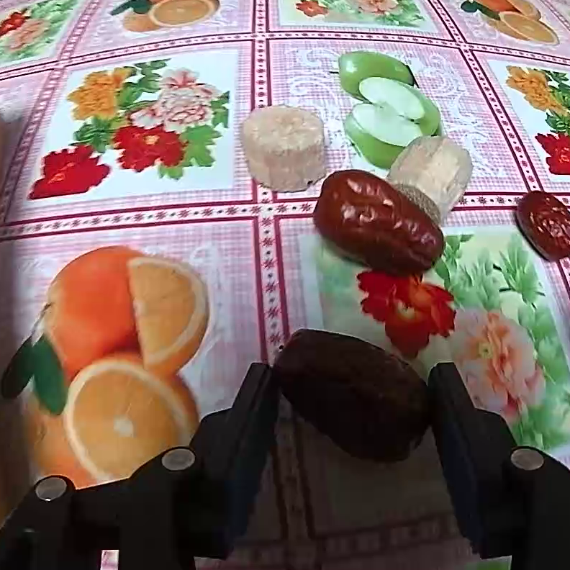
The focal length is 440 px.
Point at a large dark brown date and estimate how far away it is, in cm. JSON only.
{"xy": [363, 216], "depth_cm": 14.2}
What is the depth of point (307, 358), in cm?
10.9
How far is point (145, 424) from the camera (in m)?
0.122
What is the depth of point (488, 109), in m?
0.219
